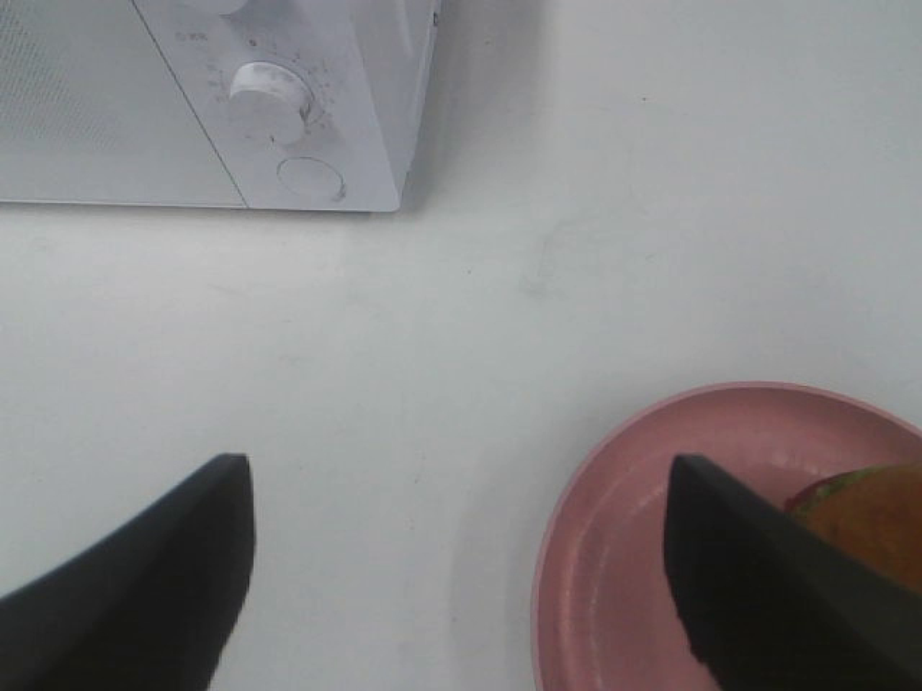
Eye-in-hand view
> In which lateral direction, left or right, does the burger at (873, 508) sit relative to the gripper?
Right
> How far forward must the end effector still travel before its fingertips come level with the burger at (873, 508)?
0.099 m
